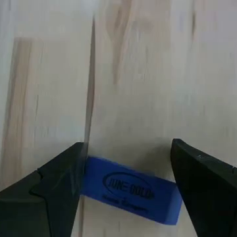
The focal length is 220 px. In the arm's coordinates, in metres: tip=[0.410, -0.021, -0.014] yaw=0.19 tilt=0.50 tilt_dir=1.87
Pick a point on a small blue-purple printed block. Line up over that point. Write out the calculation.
Small blue-purple printed block: at (130, 189)
Spot straight below the gripper: (131, 153)
Error right in the image ~ -0.001 m
Error up in the image ~ -0.016 m
Image right, in the arm's axes = (cos(yaw), sin(yaw)) = (cos(0.19), sin(0.19)) = (0.982, 0.189)
Image up, in the arm's axes = (-sin(yaw), cos(yaw)) = (-0.189, 0.982)
Move = error right * image right + error up * image up = -0.001 * (0.982, 0.189) + (-0.016) * (-0.189, 0.982) = (0.002, -0.016) m
Target = tip + move = (0.410, -0.021) + (0.002, -0.016) = (0.412, -0.037) m
Length of the move = sqrt(0.002**2 + (-0.016)**2) = 0.016 m
Lined up already (within 0.02 m)? 0.016 < 0.02, so yes
